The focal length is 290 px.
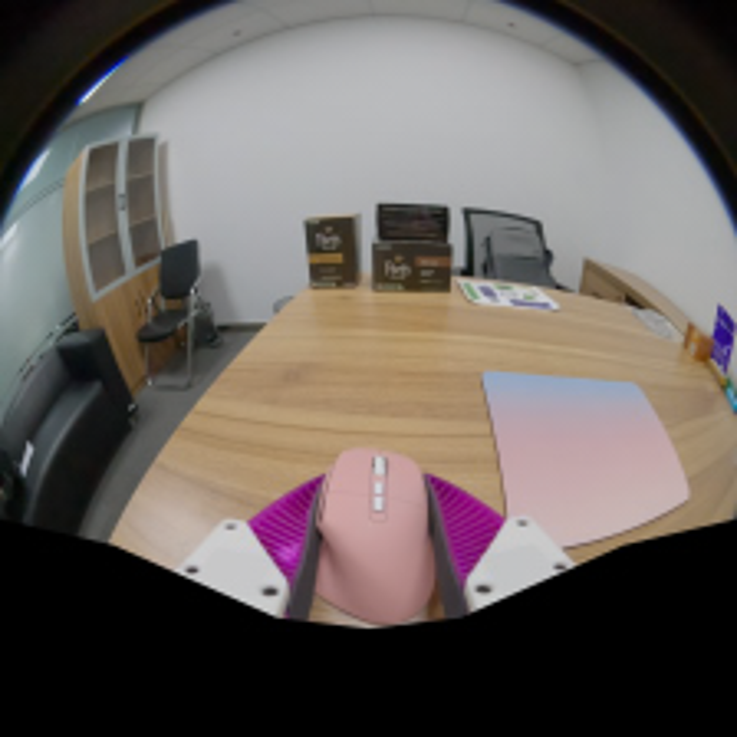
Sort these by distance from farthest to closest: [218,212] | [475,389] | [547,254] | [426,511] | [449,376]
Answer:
[218,212]
[547,254]
[449,376]
[475,389]
[426,511]

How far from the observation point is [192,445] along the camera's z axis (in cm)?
22.9

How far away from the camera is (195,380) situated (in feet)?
5.03

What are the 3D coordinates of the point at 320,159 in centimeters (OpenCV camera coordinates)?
(-28.6, -123.1, 135.3)

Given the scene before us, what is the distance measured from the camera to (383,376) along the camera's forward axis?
312 mm

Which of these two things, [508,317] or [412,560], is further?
[508,317]

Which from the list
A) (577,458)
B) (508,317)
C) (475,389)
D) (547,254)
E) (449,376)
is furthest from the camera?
(547,254)

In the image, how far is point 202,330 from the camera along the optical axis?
1.85m

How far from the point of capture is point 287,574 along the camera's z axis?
6.8 cm

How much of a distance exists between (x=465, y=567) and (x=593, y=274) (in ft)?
5.23

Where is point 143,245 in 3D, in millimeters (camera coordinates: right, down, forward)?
(-1583, -859, 1381)

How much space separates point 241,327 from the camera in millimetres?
2035

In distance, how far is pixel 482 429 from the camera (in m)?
0.24

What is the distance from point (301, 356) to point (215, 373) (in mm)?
1492

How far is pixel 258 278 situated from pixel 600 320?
6.303 ft

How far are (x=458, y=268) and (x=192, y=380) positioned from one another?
5.188 feet

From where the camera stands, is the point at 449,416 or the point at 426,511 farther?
the point at 449,416

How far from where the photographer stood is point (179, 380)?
5.016 ft

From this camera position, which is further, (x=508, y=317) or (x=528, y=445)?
(x=508, y=317)

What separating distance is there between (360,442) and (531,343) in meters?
0.29

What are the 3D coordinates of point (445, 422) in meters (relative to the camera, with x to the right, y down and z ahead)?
(0.069, 0.050, 0.251)

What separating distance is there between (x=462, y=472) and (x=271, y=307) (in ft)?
6.39

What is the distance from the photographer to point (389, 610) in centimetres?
9.0
